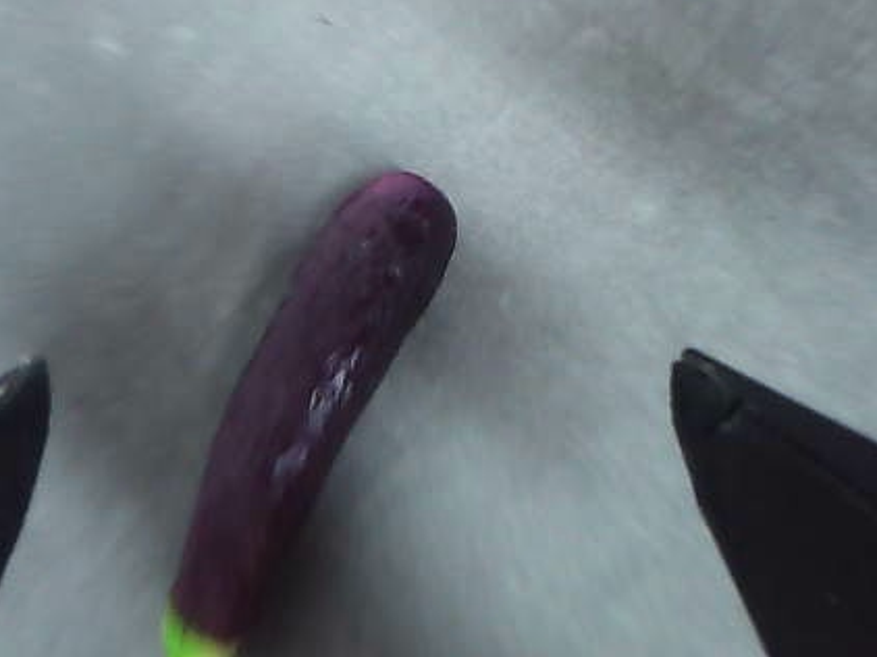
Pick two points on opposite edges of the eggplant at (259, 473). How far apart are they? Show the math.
Physical size ≈ 15.8 cm
Opposite edges: (167, 643), (421, 178)
Size in pixels = sqrt((421 - 167)^2 + (643 - 178)^2) = 530 px
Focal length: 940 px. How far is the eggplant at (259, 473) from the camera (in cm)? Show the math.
Distance from the camera = focal length * physical size / size in pixels = 940 * 15.8 / 530 = 28.0 cm
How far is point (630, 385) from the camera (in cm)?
29.7
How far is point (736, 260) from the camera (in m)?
0.305
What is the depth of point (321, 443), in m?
0.281
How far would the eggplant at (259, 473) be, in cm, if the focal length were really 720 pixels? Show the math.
Distance from the camera = focal length * physical size / size in pixels = 720 * 15.8 / 530 = 21.5 cm
